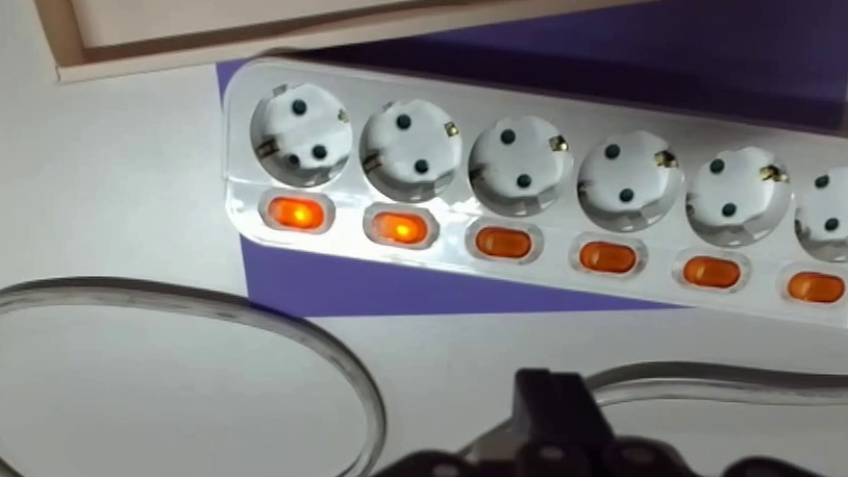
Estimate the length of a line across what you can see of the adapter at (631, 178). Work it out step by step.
Real span ≈ 3.8 cm
Edge pixels: (584, 205), (674, 155)
Apparent span = √((674 - 584)² + (205 - 155)²) = 103 px
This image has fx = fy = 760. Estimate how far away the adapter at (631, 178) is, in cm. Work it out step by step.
Distance = focal length × real span / apparent span = 760 × 3.8 / 103 = 28.0 cm
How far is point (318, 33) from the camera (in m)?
0.288
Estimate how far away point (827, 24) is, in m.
0.301
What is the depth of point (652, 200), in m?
0.309
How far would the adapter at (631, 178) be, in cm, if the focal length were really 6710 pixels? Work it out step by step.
Distance = focal length × real span / apparent span = 6710 × 3.8 / 103 = 247.6 cm
